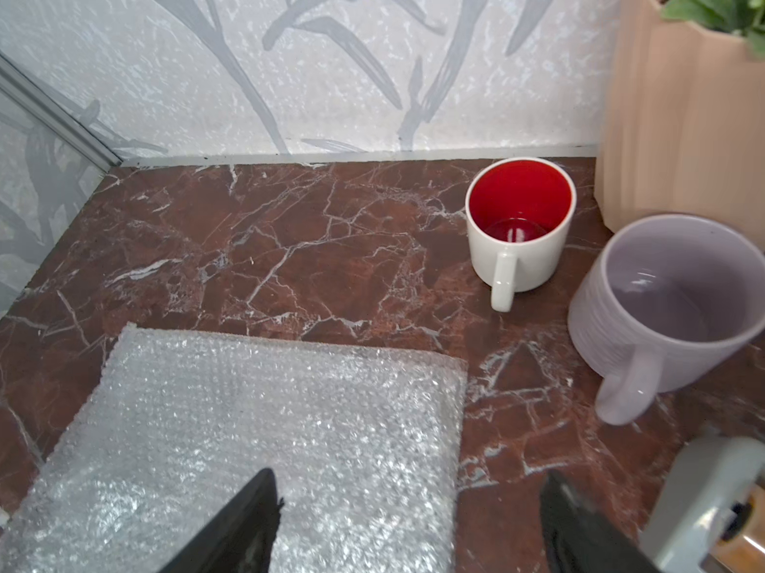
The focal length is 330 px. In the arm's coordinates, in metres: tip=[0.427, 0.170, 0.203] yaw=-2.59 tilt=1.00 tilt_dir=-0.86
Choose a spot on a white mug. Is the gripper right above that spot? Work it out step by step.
White mug: pixel (519, 228)
Spot straight below the gripper: (467, 490)
Error right in the picture ≈ 0.071 m
Error up in the picture ≈ 0.217 m
Picture right, in the arm's axes = (cos(yaw), sin(yaw)) = (cos(-2.59), sin(-2.59)) = (-0.852, -0.524)
Picture up, in the arm's axes = (-sin(yaw), cos(yaw)) = (0.524, -0.852)
Move = error right * picture right + error up * picture up = 0.071 * (-0.852, -0.524) + 0.217 * (0.524, -0.852) = (0.053, -0.222) m
Target = tip + move = (0.427, 0.170) + (0.053, -0.222) = (0.480, -0.052) m
Distance to move = sqrt(0.053^2 + (-0.222)^2) = 0.228 m
Lined up (within 0.02 m)? 0.228 >= 0.02, so no
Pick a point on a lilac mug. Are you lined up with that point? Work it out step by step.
Lilac mug: pixel (673, 309)
Spot straight below the gripper: (467, 490)
Error right in the picture ≈ 0.184 m
Error up in the picture ≈ 0.125 m
Picture right, in the arm's axes = (cos(yaw), sin(yaw)) = (cos(-2.59), sin(-2.59)) = (-0.852, -0.524)
Picture up, in the arm's axes = (-sin(yaw), cos(yaw)) = (0.524, -0.852)
Move = error right * picture right + error up * picture up = 0.184 * (-0.852, -0.524) + 0.125 * (0.524, -0.852) = (-0.091, -0.203) m
Target = tip + move = (0.427, 0.170) + (-0.091, -0.203) = (0.336, -0.033) m
Distance to move = sqrt((-0.091)^2 + (-0.203)^2) = 0.222 m
Lined up (within 0.02 m)? 0.222 >= 0.02, so no
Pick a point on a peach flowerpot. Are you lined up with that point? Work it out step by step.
Peach flowerpot: pixel (710, 141)
Spot straight below the gripper: (467, 490)
Error right in the picture ≈ 0.160 m
Error up in the picture ≈ 0.159 m
Picture right, in the arm's axes = (cos(yaw), sin(yaw)) = (cos(-2.59), sin(-2.59)) = (-0.852, -0.524)
Picture up, in the arm's axes = (-sin(yaw), cos(yaw)) = (0.524, -0.852)
Move = error right * picture right + error up * picture up = 0.160 * (-0.852, -0.524) + 0.159 * (0.524, -0.852) = (-0.053, -0.219) m
Target = tip + move = (0.427, 0.170) + (-0.053, -0.219) = (0.374, -0.049) m
Distance to move = sqrt((-0.053)^2 + (-0.219)^2) = 0.225 m
Lined up (within 0.02 m)? 0.225 >= 0.02, so no
